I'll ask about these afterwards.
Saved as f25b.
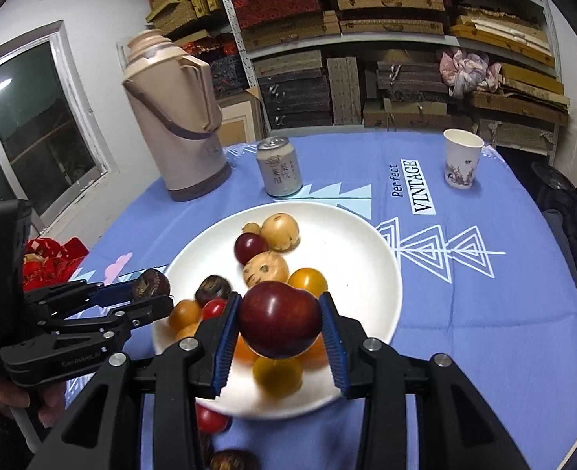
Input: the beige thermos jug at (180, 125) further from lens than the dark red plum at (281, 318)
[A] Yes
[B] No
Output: A
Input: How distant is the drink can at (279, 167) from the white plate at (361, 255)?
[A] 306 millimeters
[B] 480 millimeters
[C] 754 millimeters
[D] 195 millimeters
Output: D
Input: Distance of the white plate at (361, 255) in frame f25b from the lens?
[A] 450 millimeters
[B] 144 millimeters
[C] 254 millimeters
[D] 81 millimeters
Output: C
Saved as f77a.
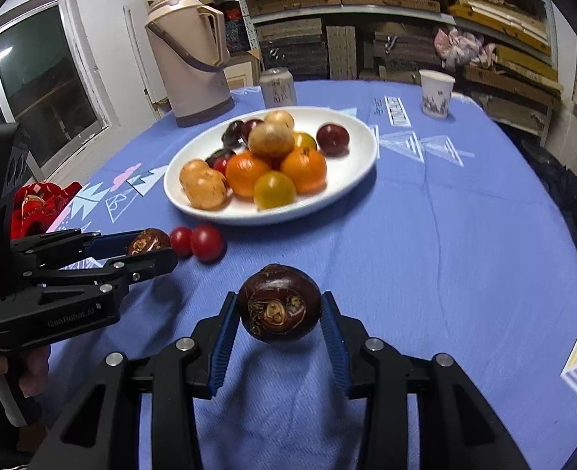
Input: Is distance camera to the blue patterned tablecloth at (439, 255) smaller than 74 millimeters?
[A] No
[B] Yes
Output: A
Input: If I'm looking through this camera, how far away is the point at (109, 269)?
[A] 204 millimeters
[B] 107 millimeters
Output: B
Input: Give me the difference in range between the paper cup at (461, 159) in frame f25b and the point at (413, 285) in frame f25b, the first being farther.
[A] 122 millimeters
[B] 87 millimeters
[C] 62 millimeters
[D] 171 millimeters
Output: C
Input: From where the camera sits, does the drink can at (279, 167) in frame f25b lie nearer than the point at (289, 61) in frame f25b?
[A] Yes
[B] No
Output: A
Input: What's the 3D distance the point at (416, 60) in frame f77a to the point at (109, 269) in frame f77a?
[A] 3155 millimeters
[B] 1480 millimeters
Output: B
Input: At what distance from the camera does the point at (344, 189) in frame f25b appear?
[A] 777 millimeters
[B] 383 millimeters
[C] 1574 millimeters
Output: B
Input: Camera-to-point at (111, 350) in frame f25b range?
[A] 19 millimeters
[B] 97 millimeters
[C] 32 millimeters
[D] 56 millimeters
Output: B
